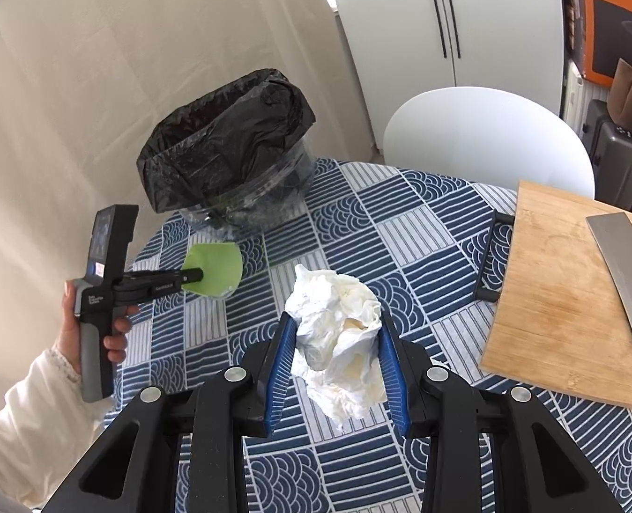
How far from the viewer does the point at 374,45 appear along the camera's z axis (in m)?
1.052

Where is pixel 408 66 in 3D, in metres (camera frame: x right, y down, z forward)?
(0.413, -0.868, 1.057)

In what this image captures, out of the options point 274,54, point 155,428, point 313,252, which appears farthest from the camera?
point 274,54

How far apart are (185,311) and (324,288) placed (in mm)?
342

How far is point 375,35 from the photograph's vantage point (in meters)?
1.002

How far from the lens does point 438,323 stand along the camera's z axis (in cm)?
25.8

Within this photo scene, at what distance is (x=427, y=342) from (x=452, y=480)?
230 mm

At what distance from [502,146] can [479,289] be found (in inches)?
11.46

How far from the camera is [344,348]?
0.111 metres

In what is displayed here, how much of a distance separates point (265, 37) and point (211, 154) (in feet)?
2.661

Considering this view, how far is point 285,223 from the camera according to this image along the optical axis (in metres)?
0.418

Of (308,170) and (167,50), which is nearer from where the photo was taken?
(308,170)

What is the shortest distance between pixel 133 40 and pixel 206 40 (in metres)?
0.235

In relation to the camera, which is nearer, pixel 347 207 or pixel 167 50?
pixel 347 207

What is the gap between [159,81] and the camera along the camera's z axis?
0.580m

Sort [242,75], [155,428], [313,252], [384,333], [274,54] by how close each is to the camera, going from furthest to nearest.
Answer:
1. [274,54]
2. [242,75]
3. [313,252]
4. [384,333]
5. [155,428]

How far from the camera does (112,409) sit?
31.6 centimetres

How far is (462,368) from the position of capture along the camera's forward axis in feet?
0.734

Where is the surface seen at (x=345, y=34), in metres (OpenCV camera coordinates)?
(0.127, -1.048, 1.061)

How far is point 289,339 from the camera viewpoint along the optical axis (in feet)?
0.341

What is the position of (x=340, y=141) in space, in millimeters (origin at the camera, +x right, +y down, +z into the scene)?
(113, -550, 1303)

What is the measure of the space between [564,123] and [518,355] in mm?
348

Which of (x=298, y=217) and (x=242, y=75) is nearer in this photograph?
(x=298, y=217)
